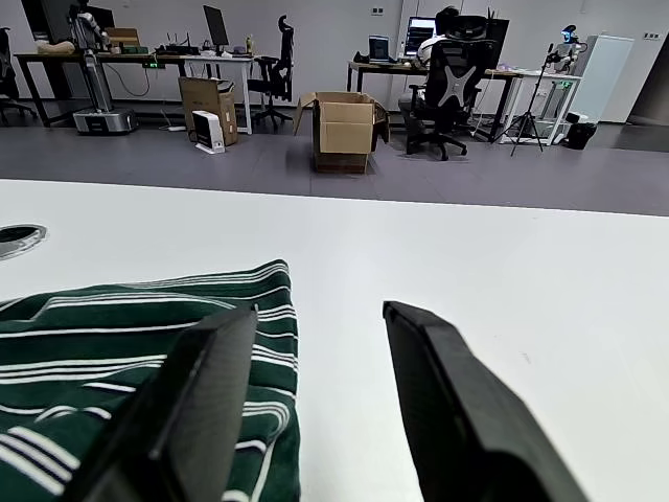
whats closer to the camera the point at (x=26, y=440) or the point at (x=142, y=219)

the point at (x=26, y=440)

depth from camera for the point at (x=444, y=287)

27.7 centimeters

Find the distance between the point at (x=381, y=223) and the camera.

36.3 centimeters

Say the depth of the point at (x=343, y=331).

22.0 centimeters

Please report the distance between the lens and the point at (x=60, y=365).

17.0 centimeters

